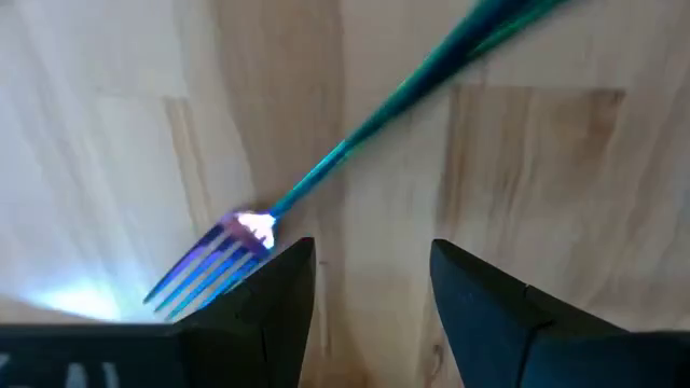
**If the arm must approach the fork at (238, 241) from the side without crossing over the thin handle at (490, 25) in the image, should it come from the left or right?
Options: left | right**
left

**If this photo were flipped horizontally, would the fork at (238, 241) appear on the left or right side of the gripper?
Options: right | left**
right

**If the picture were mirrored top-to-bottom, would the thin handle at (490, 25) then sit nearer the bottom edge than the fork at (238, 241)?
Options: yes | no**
yes

